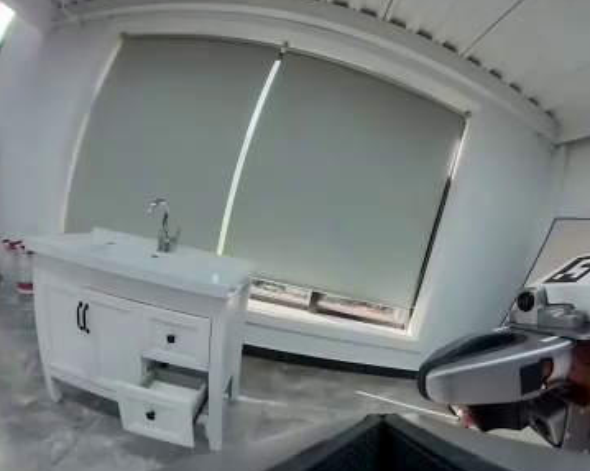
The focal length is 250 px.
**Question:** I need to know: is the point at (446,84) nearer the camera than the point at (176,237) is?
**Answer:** no

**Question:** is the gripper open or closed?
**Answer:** i can't tell for sure, since its jaws aren't clearly visible.

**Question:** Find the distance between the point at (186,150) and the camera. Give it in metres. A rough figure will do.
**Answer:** I'd estimate 2.3 m.

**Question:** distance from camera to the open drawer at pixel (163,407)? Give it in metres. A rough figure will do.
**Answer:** 0.8 m from the camera.

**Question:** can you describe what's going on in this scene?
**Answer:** it's a room with a sink vanity standing in front of a big window with its blinds pulled most of the way down. one of the vanity's drawers is pulled out, and there are some bottles on the floor at the left. part of some robotic equipment shows at the lower right.

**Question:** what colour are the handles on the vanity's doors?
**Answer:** black

